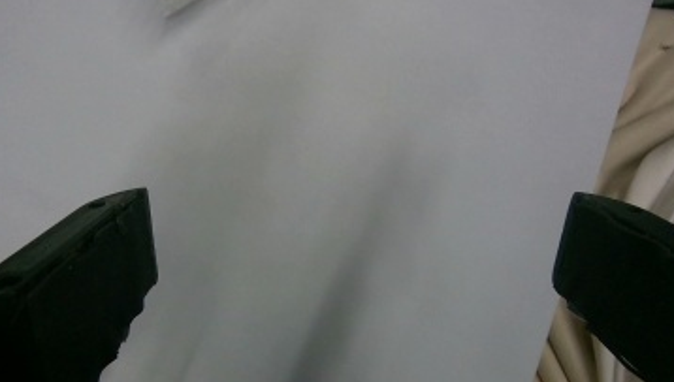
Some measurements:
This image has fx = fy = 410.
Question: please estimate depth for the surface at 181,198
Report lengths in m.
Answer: 0.201

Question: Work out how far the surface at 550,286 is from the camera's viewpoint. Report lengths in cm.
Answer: 20.0

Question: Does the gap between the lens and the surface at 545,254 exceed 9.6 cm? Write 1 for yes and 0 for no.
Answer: 1

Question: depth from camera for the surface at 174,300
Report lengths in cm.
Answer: 19.2

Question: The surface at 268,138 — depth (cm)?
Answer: 20.8

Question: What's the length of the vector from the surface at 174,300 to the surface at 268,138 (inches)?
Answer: 3.6

